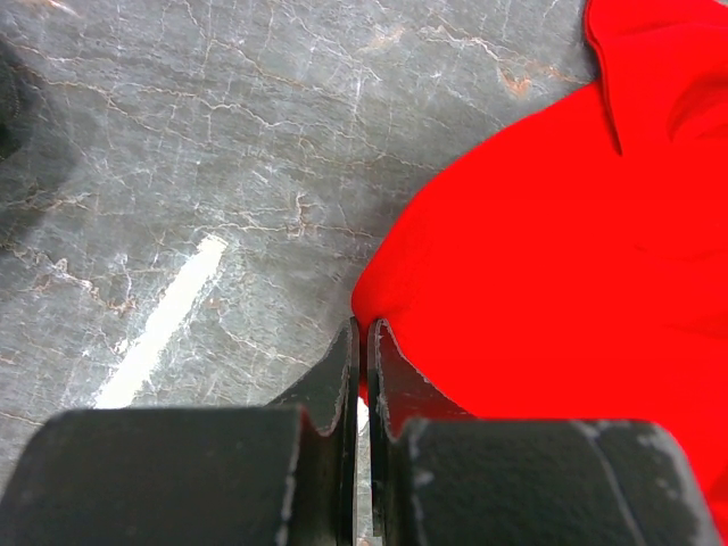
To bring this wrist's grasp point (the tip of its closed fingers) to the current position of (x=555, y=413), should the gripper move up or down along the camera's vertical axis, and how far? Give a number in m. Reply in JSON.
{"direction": "down", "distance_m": 0.058}

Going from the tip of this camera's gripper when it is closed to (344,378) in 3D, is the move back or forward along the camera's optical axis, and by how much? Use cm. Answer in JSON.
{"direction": "back", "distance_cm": 5.6}

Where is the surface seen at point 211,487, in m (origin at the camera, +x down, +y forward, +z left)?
(0.015, 0.031, 0.011)

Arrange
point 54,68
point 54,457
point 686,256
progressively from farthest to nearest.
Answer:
point 686,256 → point 54,68 → point 54,457

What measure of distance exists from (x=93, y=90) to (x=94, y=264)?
0.079m

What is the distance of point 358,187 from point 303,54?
0.233 feet

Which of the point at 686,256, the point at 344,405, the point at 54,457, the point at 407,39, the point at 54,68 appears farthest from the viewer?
the point at 686,256

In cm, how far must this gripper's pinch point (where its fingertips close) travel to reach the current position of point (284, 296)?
8.4

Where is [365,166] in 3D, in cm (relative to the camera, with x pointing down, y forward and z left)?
(-5.5, 22.9, 0.2)

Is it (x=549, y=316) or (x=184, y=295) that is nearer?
(x=184, y=295)

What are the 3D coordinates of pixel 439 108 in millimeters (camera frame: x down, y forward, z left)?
(-88, 236, -37)

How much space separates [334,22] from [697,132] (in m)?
0.210

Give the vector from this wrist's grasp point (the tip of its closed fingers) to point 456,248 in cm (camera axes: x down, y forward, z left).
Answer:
(-3.1, 7.3, -4.5)

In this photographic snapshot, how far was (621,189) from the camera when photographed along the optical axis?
24.4 cm

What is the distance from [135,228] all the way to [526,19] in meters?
0.233

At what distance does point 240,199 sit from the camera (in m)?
0.216

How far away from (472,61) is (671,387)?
0.216 metres

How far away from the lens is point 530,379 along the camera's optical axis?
0.782ft

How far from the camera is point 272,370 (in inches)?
8.74

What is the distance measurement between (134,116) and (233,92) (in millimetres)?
46

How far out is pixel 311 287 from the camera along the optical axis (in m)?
0.225

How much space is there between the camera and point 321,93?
22.3 centimetres

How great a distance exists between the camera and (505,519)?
0.096 feet

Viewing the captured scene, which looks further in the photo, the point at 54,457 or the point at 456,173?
the point at 456,173

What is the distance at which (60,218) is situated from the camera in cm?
19.9

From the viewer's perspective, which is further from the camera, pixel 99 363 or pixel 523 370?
pixel 523 370

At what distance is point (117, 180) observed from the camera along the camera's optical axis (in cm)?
20.4
